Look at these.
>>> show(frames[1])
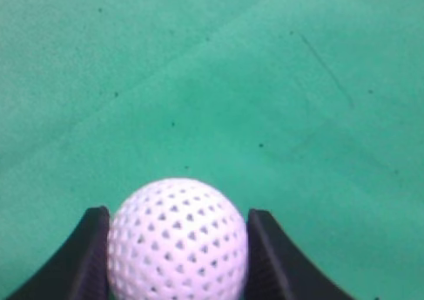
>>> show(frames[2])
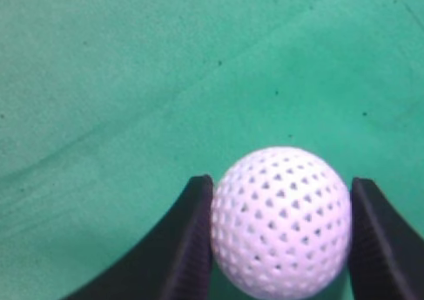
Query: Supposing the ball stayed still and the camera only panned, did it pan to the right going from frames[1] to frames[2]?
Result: no
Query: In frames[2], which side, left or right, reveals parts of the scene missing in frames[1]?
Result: left
